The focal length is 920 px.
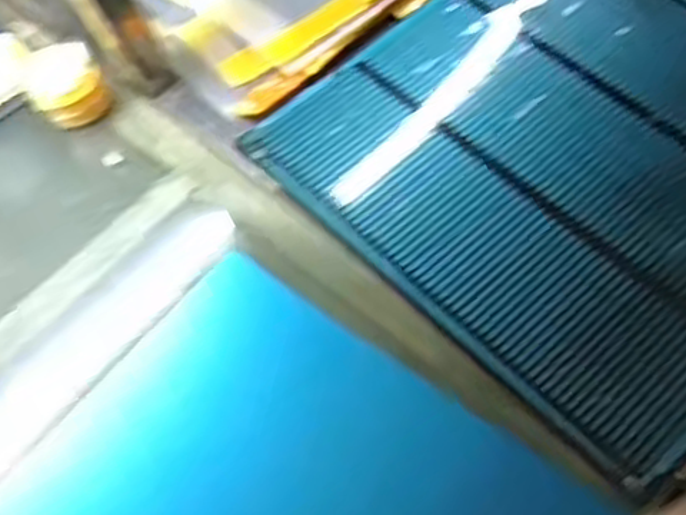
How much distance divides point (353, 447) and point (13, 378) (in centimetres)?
24.1

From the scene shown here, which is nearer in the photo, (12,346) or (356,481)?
(356,481)

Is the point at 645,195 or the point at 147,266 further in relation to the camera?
the point at 147,266

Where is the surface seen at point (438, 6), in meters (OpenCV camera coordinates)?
(0.079, -0.205, 0.751)

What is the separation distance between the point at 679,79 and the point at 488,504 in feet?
1.133

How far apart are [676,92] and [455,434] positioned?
0.308 meters

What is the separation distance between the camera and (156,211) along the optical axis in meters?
0.705

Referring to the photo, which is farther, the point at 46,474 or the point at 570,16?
the point at 570,16

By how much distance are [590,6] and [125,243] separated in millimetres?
399

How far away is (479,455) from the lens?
544 mm

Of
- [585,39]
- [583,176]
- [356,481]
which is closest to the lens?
[356,481]

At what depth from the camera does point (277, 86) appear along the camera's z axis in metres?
0.737

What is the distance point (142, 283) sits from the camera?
68.5cm

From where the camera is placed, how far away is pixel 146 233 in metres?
0.700

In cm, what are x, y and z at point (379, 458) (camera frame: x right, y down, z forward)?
(2.4, 12.2, 56.9)

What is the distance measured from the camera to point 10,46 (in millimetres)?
768

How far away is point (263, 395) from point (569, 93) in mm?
310

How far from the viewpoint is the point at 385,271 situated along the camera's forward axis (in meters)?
0.633

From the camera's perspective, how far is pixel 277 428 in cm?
59.5

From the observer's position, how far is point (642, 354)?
56.5cm

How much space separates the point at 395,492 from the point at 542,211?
0.218m

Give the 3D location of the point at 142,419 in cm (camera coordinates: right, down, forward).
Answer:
(-12.2, 10.2, 61.8)

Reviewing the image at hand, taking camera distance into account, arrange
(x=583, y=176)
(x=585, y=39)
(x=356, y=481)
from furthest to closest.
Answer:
1. (x=585, y=39)
2. (x=583, y=176)
3. (x=356, y=481)
